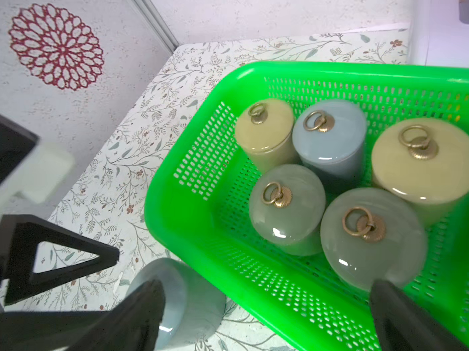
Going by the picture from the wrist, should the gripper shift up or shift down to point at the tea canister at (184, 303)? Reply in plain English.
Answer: In the wrist camera frame, the gripper points at the tea canister at (184, 303) by going down.
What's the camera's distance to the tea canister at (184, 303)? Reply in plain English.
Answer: The depth of the tea canister at (184, 303) is 8.7 inches.
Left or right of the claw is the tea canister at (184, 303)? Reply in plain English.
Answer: With respect to the fingers, the tea canister at (184, 303) is located on the left.
